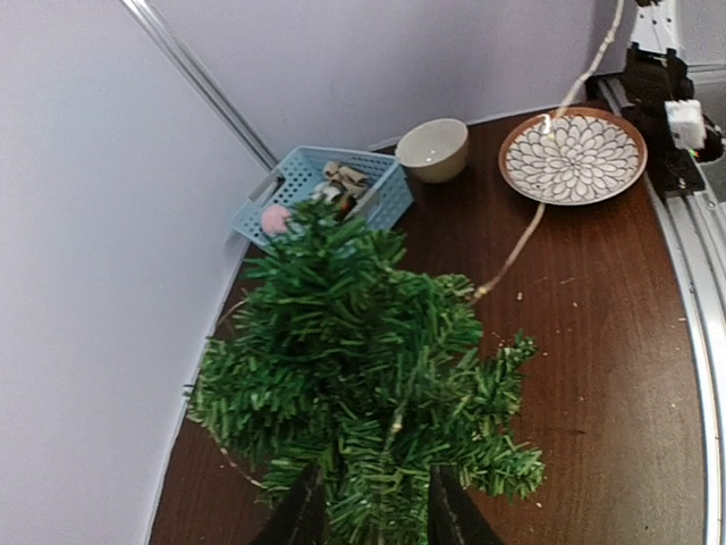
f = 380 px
Query: For this image, determine the depth of the spot at (42, 202). No need to be exact.
Result: I'd estimate 42 cm.
Query: In this picture, how far from the camera is the spot at (441, 108)? No need to be exact.
Result: 69 cm, roughly.
Query: Can you tell how far the spot at (213, 349) is from the camera? No need to be exact.
Result: The spot at (213, 349) sits about 17 cm away.
Query: How far away does the spot at (383, 390) sit from the point where this was shot? No need to be exact.
Result: 19 cm from the camera.
Query: closer to camera: the spot at (484, 506) or the spot at (138, 245)?
Result: It's the spot at (484, 506).
Query: I'm checking: the spot at (537, 216) further than 80 cm from the camera? (Y/N)
Result: N
Query: Quick check: how far is the spot at (537, 216) from the spot at (441, 108)? No need to be exact.
Result: Around 35 cm, point to point.
